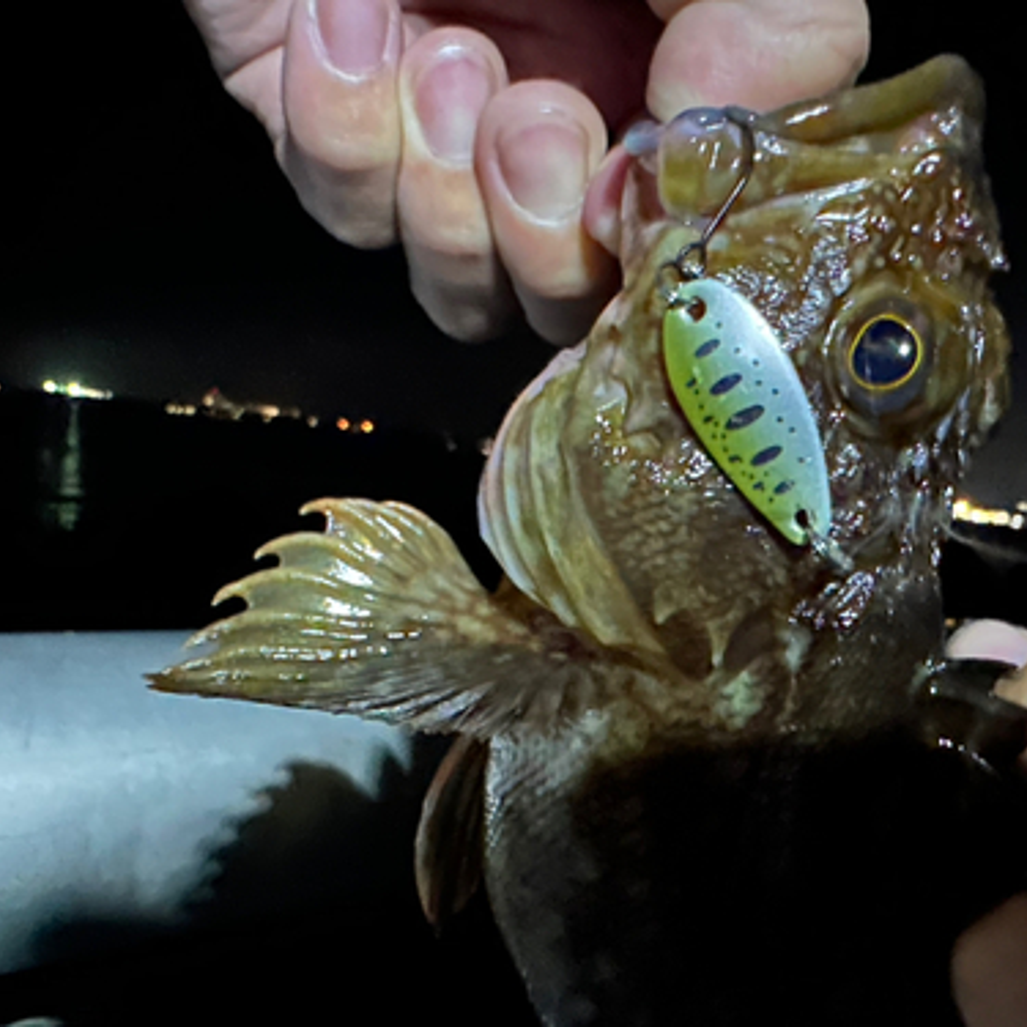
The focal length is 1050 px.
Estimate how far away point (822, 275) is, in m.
0.115
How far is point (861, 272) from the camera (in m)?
0.116
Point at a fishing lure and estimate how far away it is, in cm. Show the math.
Pixel: (743, 390)
Edges: (727, 110), (798, 543)
Apparent size = sqrt((798 - 727)**2 + (543 - 110)**2) = 439 px
Actual size ~ 4.6 cm
Distance from the camera = focal length * actual size / apparent size = 1050 * 4.6 / 439 = 11.0 cm
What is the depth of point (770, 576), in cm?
11.9
